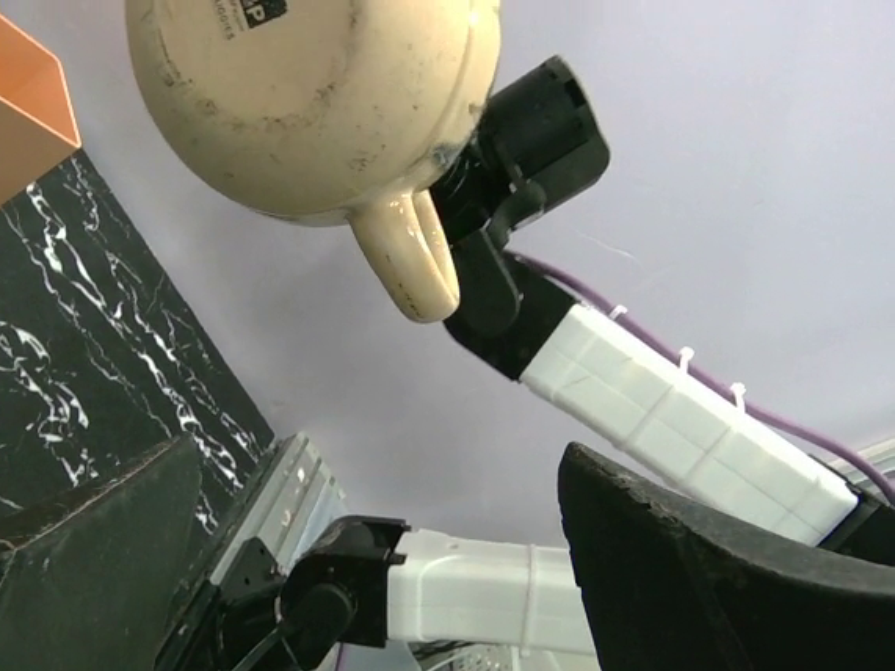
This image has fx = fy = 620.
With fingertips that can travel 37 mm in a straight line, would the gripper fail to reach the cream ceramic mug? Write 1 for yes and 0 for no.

1

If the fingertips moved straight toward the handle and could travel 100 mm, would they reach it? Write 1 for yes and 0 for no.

1

